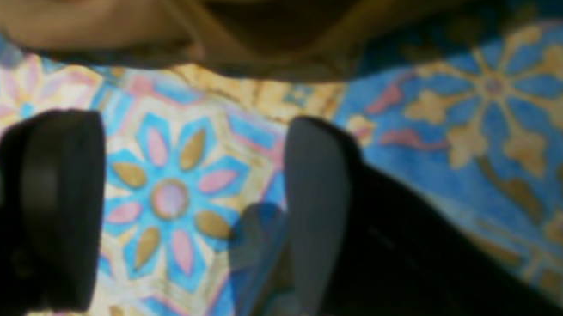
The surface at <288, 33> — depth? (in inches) 6.8in
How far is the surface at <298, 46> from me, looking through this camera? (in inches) 6.9in
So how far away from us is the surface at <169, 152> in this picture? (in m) 0.188m
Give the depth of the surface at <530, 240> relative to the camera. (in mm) 166mm
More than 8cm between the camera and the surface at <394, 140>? Yes
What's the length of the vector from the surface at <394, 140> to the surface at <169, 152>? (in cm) 8.5cm
